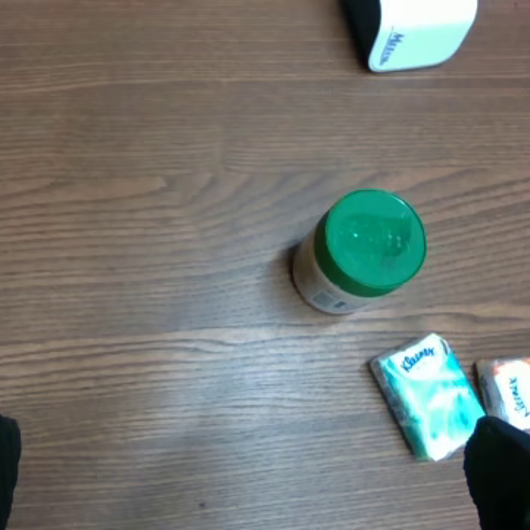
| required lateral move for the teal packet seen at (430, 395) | right |
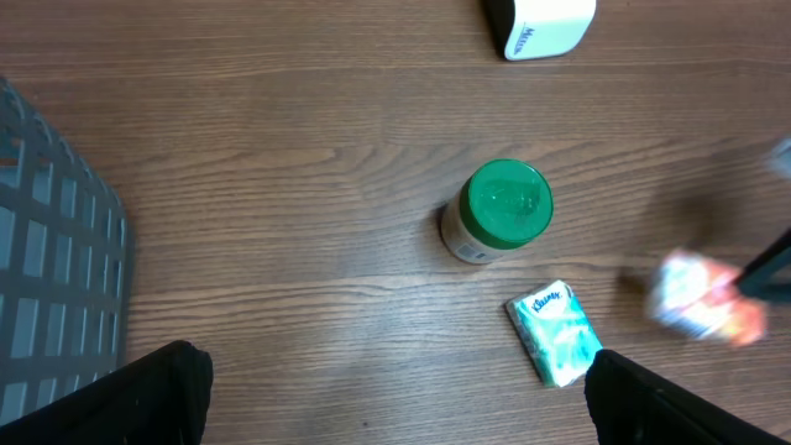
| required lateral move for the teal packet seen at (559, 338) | right |
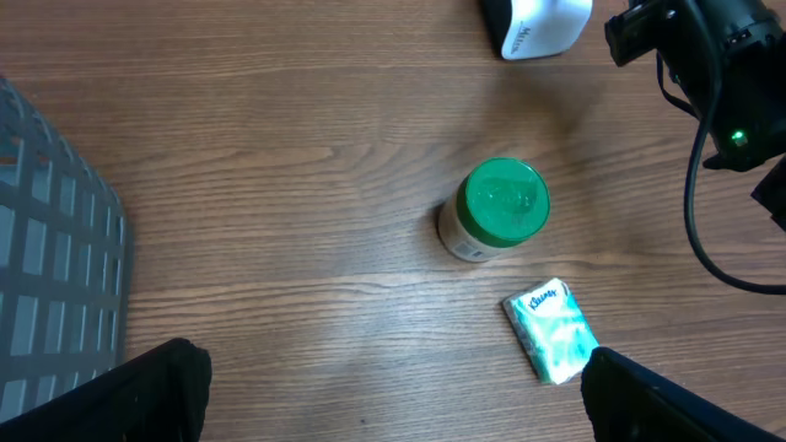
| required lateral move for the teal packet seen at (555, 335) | right |
